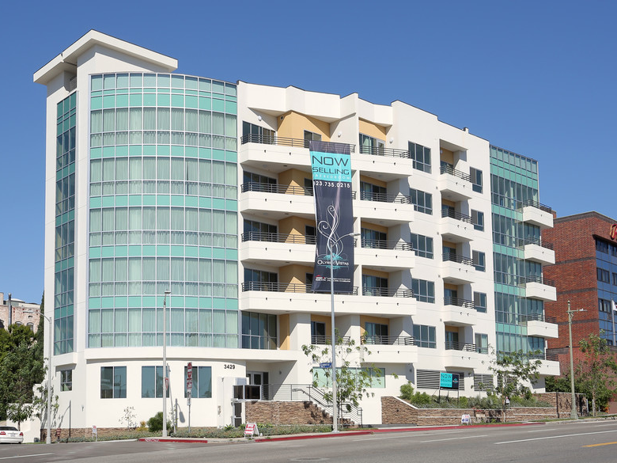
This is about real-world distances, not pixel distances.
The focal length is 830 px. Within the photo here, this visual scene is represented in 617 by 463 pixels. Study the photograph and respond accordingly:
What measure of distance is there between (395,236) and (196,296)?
58.5 feet

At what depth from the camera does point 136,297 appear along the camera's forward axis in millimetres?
56549

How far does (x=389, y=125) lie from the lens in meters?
68.0

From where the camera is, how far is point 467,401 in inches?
2522

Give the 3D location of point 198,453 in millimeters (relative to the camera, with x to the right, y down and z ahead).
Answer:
(-3662, 7375, 27685)

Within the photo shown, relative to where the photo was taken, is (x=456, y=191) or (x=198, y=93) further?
(x=456, y=191)

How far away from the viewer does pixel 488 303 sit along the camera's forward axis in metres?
75.6

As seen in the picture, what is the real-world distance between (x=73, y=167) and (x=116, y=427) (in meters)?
18.9

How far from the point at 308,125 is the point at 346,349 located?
57.5 ft

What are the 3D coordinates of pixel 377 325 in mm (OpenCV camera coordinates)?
(5395, 7330, 64776)

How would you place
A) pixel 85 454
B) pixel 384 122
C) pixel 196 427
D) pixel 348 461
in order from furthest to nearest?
1. pixel 384 122
2. pixel 196 427
3. pixel 85 454
4. pixel 348 461

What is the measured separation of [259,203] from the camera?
2343 inches

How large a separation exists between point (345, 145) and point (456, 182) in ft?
46.8

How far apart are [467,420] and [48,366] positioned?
28972 millimetres

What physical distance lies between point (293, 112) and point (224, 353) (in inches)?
752

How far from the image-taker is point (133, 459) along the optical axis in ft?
86.7

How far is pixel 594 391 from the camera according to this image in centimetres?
7490

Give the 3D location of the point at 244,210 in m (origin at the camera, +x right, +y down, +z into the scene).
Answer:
(-4.66, -1.49, 59.99)

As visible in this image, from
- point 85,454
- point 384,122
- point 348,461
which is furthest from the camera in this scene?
point 384,122

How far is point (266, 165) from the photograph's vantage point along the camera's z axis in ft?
201

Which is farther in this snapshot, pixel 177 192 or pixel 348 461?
pixel 177 192

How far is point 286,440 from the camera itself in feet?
127

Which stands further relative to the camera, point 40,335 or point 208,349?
point 40,335
